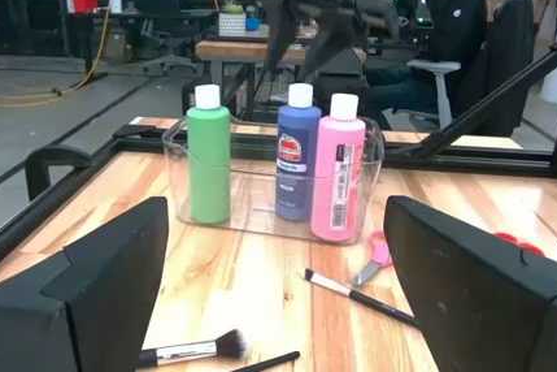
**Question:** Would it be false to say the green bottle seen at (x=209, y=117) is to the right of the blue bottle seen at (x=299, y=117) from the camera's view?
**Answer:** yes

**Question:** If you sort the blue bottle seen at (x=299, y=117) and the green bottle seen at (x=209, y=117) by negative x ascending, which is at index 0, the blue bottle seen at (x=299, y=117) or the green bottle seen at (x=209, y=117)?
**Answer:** the blue bottle

